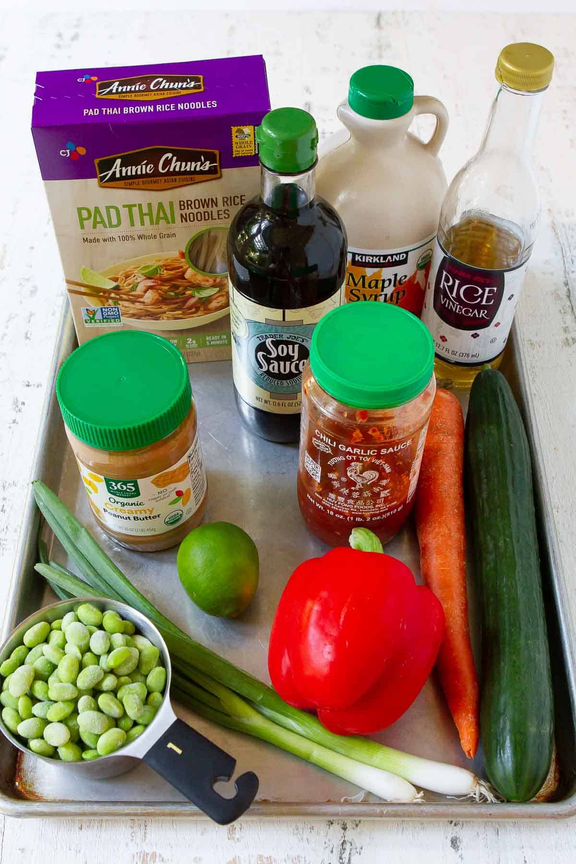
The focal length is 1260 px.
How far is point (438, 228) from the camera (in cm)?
77.0
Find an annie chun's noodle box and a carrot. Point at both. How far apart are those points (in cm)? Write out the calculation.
Annie chun's noodle box: pixel (151, 191), depth ≈ 74.1 cm
Carrot: pixel (449, 560), depth ≈ 71.9 cm
Difference across the image ≈ 27.6 cm
Depth difference = 74.1 - 71.9 = 2.2 cm
Total distance = √(difference across the image² + depth difference²) = √(27.6² + 2.2²) = 27.7 cm
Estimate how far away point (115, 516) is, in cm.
71.1
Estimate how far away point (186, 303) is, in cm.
80.6
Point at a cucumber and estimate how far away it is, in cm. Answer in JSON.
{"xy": [507, 594], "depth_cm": 68.3}
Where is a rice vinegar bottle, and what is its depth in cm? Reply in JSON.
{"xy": [487, 226], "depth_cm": 78.2}
